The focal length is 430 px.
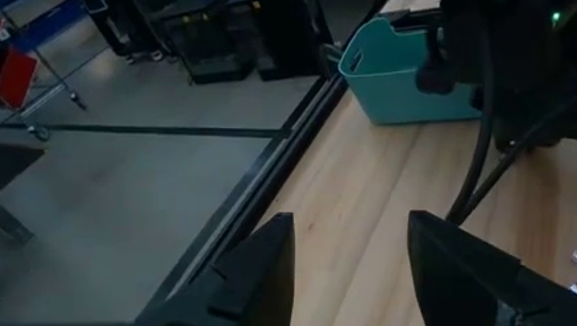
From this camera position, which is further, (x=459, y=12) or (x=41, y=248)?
(x=41, y=248)

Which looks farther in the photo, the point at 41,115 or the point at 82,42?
the point at 82,42

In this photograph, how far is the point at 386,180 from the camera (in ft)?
1.406

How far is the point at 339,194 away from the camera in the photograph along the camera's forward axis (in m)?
0.441

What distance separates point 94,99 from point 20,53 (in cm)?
62.6

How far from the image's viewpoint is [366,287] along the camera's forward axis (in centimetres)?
34.5

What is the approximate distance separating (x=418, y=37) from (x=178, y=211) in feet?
5.414

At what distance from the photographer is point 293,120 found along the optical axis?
2.212 metres

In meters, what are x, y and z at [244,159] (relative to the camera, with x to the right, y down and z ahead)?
(-0.215, -0.020, 2.113)

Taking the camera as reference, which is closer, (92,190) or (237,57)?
(92,190)

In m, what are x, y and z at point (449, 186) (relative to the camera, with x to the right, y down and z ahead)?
(0.150, 0.022, 0.389)

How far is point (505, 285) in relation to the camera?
0.215 ft

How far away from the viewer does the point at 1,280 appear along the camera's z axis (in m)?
2.128

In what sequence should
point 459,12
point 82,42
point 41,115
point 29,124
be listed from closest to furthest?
1. point 459,12
2. point 29,124
3. point 41,115
4. point 82,42

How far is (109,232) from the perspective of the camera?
2.074m

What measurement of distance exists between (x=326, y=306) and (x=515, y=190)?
189mm

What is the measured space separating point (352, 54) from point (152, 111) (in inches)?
106.87

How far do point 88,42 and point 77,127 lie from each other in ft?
5.473

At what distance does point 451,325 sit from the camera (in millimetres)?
80

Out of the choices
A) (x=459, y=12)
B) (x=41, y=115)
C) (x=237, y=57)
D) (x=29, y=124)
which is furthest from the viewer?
(x=41, y=115)

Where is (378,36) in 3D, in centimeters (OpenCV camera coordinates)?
(11.5, -16.1, 53.6)

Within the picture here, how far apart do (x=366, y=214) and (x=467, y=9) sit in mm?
224

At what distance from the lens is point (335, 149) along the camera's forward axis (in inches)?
19.68
